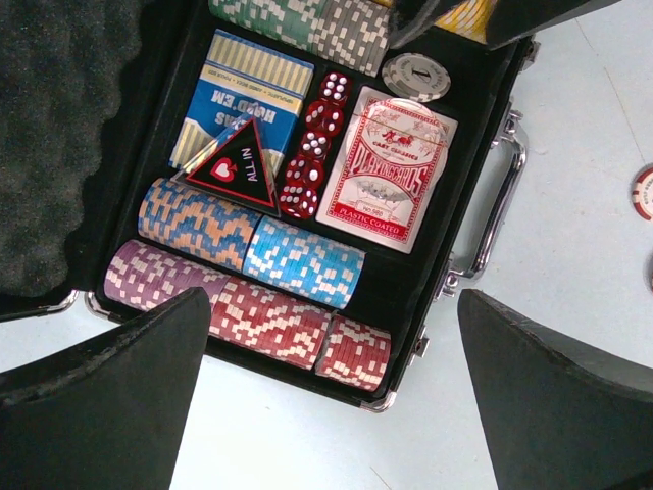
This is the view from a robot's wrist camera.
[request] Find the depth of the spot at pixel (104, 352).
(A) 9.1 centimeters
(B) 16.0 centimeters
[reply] A
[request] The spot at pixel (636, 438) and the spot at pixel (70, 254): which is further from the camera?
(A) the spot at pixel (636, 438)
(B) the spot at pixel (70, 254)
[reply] B
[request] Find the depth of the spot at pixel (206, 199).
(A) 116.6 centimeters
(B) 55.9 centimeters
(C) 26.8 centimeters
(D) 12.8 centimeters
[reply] C
